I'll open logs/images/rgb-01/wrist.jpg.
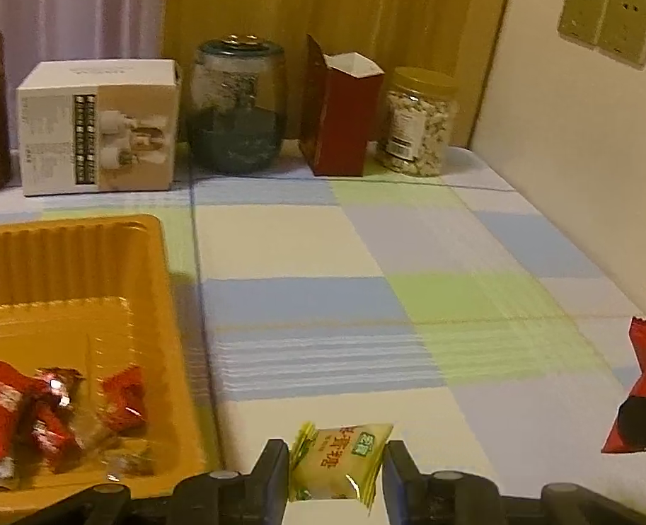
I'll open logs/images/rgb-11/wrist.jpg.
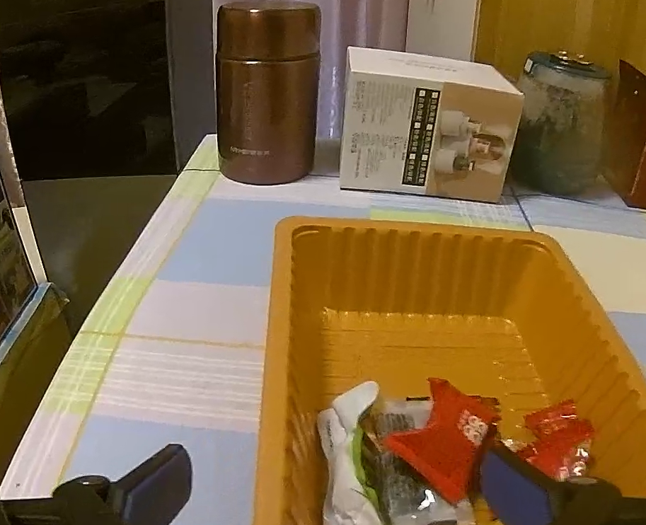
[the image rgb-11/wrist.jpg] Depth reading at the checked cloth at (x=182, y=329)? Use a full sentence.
The picture puts the checked cloth at (x=182, y=329) at a depth of 37.0cm.
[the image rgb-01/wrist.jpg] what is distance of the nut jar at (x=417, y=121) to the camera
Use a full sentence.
The nut jar at (x=417, y=121) lies at roughly 68.6cm from the camera.
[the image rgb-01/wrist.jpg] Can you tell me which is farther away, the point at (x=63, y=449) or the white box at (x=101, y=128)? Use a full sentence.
Looking at the point at (x=63, y=449) and the white box at (x=101, y=128), the one further back is the white box at (x=101, y=128).
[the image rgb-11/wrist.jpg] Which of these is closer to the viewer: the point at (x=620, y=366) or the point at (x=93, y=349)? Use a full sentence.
From the camera's viewpoint, the closer of the point at (x=620, y=366) and the point at (x=93, y=349) is the point at (x=620, y=366).
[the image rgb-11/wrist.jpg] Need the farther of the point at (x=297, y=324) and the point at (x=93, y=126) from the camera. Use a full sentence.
Out of the point at (x=297, y=324) and the point at (x=93, y=126), the one further from the camera is the point at (x=93, y=126).
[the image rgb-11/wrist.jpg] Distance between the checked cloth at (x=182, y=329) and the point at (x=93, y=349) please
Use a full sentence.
The distance from the checked cloth at (x=182, y=329) to the point at (x=93, y=349) is 6.7cm.
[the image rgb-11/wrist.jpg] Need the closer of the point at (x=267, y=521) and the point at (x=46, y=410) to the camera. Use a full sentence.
Of the point at (x=267, y=521) and the point at (x=46, y=410), the one in front from the camera's view is the point at (x=267, y=521).
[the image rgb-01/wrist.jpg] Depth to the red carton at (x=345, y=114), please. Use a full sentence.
Measured from the camera, the red carton at (x=345, y=114) is 63.6cm away.
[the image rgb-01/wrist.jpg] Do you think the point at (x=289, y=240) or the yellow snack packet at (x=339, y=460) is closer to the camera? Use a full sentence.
Of the point at (x=289, y=240) and the yellow snack packet at (x=339, y=460), the shallower in depth is the yellow snack packet at (x=339, y=460).
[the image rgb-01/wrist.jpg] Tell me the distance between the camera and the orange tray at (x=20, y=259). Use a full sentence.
The z-distance from the camera to the orange tray at (x=20, y=259) is 38.6cm.
